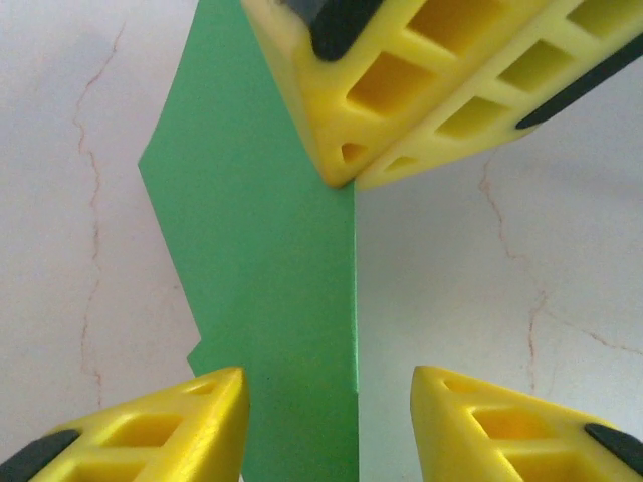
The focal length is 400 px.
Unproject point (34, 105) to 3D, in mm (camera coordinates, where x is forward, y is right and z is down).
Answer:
(220, -161, -76)

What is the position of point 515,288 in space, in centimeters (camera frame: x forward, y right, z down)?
(13.3, 6.6, 1.6)

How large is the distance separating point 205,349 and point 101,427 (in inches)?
3.16

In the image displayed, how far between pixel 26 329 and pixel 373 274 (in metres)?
0.147

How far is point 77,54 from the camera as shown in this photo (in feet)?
0.752

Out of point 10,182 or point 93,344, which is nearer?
point 93,344

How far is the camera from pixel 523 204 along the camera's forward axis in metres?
0.144

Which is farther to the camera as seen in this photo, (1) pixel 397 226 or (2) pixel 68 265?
(2) pixel 68 265

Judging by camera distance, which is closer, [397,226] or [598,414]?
[598,414]

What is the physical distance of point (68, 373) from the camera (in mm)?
153

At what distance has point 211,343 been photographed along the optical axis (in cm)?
14.3

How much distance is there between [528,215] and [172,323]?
0.457 ft

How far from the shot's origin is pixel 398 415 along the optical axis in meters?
0.125

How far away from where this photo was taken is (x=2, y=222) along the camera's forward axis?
7.50 inches

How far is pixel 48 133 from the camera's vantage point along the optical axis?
209mm

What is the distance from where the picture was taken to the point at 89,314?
16.1 cm

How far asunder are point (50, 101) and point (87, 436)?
22.2cm

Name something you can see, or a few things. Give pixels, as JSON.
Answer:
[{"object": "green sheet", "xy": [262, 281]}]
